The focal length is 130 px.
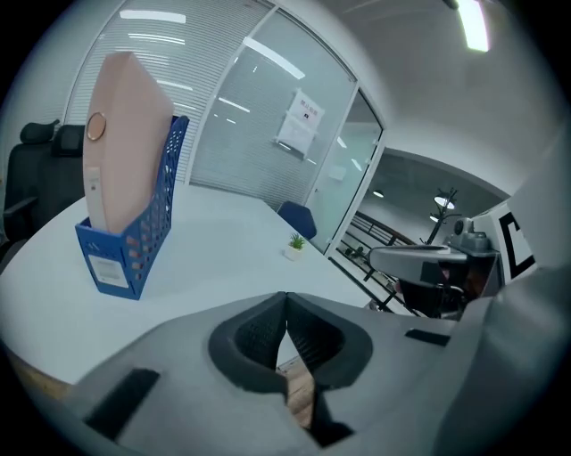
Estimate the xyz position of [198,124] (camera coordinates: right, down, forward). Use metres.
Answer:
(-0.545, -0.641, 0.621)

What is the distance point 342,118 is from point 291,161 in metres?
0.762

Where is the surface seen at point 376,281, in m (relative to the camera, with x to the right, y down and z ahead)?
(1.916, 1.163, 2.424)

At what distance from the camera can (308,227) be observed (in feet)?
3.883

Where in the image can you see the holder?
(135, 259)

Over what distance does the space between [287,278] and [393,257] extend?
27.5 cm

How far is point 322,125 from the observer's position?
104.3cm

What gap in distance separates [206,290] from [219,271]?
0.062 m

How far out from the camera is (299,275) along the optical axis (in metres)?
0.381

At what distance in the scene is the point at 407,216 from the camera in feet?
14.257

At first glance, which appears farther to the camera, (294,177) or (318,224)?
(318,224)

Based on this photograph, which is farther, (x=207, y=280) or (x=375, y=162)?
(x=375, y=162)

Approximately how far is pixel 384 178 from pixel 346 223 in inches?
184.58

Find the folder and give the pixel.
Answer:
(120, 134)

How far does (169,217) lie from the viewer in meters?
0.303

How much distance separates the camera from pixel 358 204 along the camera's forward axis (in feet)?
6.478

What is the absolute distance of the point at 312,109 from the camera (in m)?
0.917

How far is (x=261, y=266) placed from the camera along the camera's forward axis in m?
0.357

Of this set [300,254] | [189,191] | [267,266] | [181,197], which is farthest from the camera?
[189,191]
